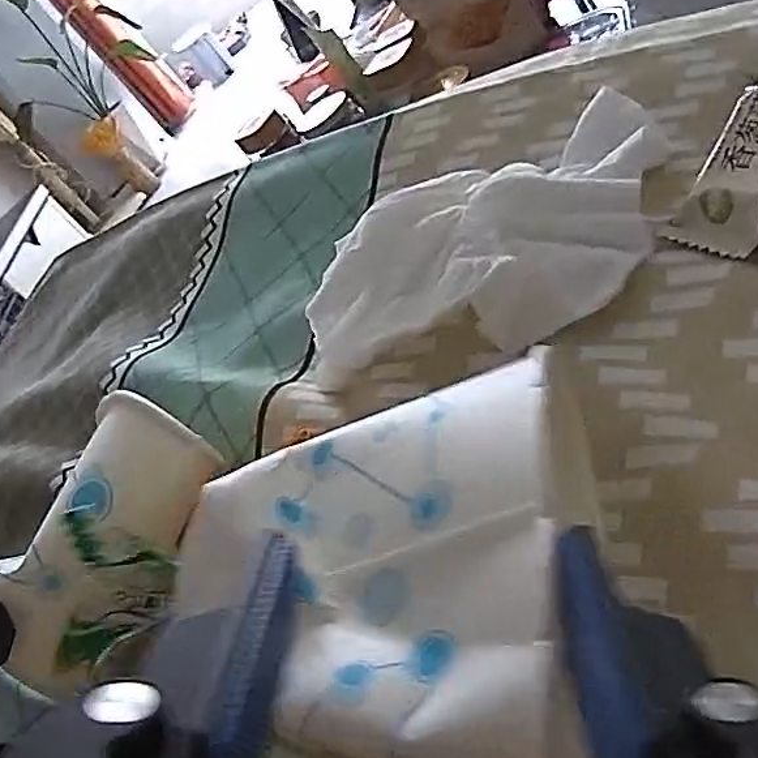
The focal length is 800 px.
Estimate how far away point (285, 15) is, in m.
1.562
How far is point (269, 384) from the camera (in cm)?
23.8
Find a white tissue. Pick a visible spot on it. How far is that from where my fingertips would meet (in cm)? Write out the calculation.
Where the fingertips would meet: at (421, 567), depth: about 12.9 cm
White tissue: at (534, 245), depth: about 19.7 cm
Forward = object depth - fingertip depth = 19.7 - 12.9 = 6.8 cm
Right of the fingertips: about 2.9 cm
Down from the fingertips: about -6.2 cm
Total distance = sqrt(forward^2 + right^2 + down^2) = sqrt(6.8^2 + 2.9^2 + (-6.2)^2) = 9.6 cm
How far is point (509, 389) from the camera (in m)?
0.136
